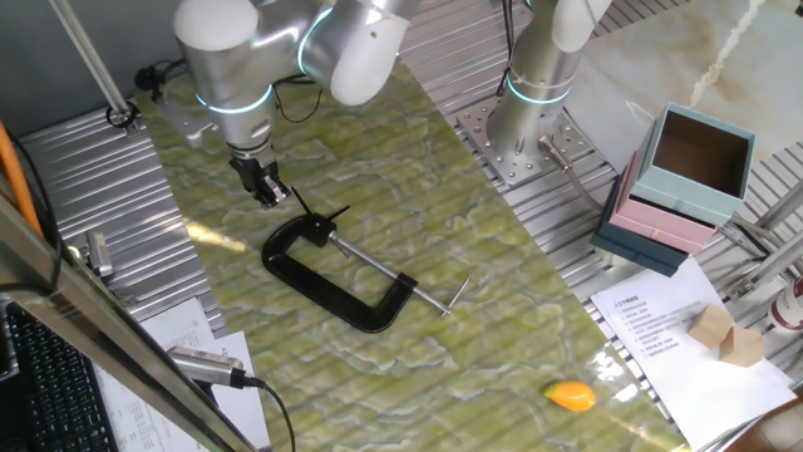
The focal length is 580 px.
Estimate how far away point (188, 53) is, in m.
0.68
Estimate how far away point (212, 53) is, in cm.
66.7
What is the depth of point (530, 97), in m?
1.11
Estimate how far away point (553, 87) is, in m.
1.08
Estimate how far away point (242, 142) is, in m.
0.82
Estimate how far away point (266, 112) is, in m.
0.80
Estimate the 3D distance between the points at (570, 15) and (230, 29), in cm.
54.9
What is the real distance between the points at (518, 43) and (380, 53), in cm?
45.0
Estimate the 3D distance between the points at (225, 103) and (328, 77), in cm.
14.3
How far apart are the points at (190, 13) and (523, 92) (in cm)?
67.0
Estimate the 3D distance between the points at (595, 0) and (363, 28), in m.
0.45
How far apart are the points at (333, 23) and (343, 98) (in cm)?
9.0
